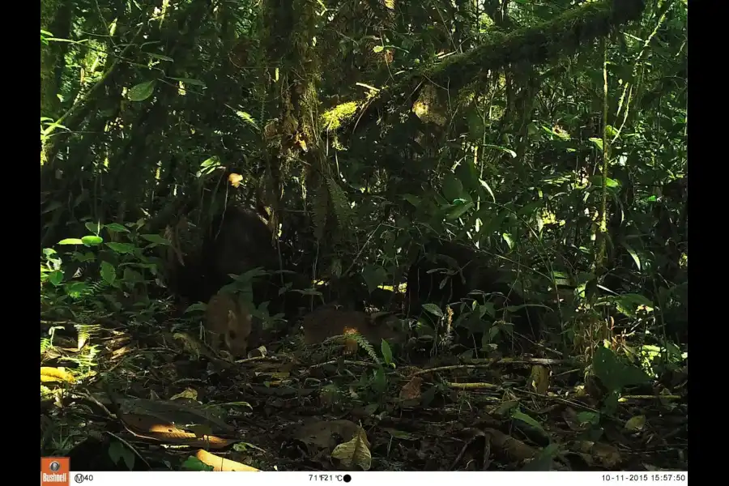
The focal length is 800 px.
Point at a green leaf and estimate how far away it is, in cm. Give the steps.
Pixel: (616, 371)
Edge pixels: (593, 359), (640, 384)
Size in the image = sqrt((640 - 593)^2 + (384 - 359)^2) = 53 px
Actual size ≈ 20.2 cm
Distance from the camera = focal length * actual size / size in the image = 800 * 20.2 / 53 = 304.9 cm
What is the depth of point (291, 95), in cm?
364.8
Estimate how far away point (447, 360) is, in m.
3.305
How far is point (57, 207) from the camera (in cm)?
357.1
